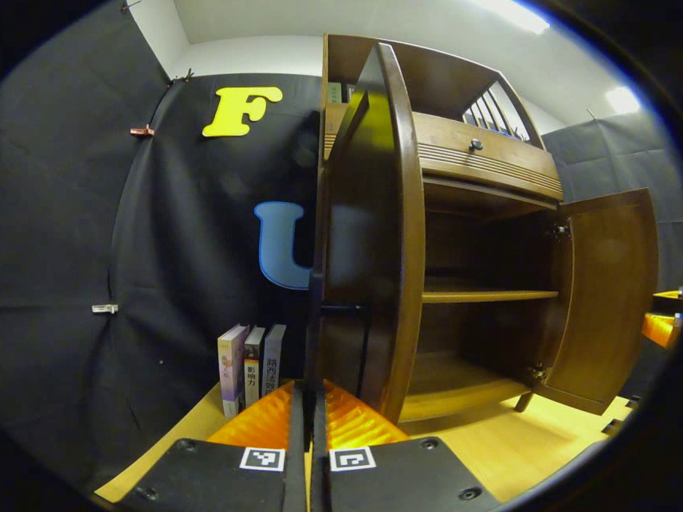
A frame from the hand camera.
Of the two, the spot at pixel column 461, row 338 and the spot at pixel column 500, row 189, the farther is the spot at pixel column 461, row 338.
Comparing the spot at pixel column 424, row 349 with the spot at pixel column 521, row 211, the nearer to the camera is the spot at pixel column 521, row 211.
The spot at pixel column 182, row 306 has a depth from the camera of 678 millimetres.
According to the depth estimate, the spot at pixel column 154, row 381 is 593 millimetres from the camera.
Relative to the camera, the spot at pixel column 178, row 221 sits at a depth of 691 millimetres.
